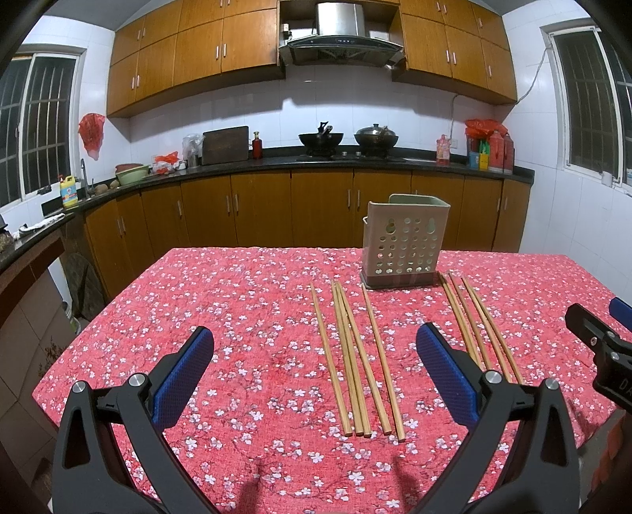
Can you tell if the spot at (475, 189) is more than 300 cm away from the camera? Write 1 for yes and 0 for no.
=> 0
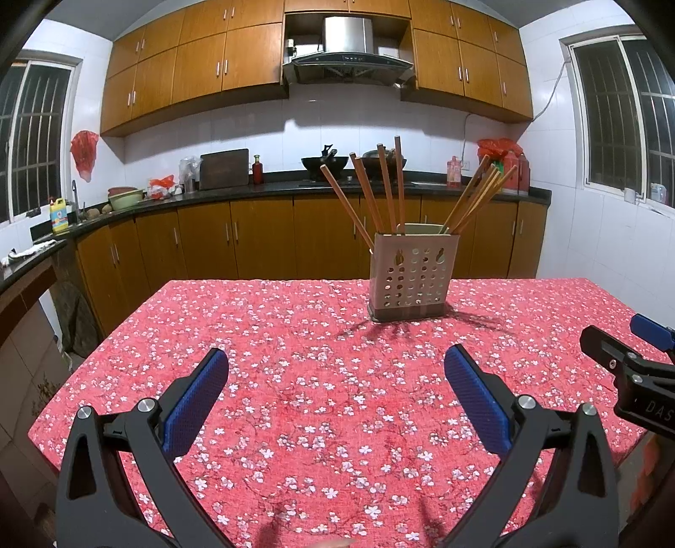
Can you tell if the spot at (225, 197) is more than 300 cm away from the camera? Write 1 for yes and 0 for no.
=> 0
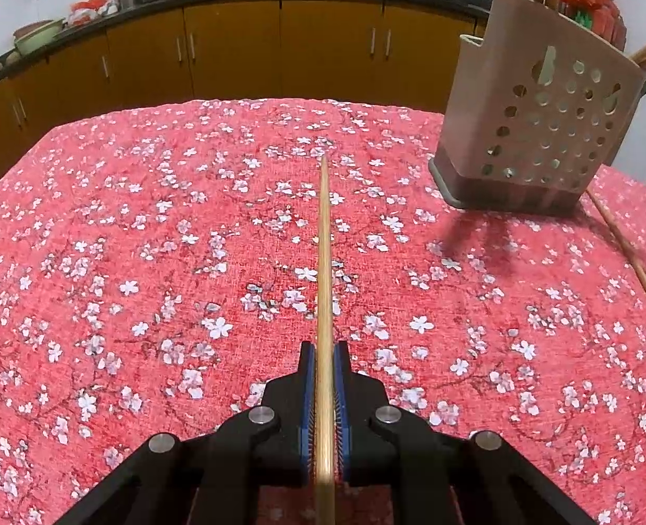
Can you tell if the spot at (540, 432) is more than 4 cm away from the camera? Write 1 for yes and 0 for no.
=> 1
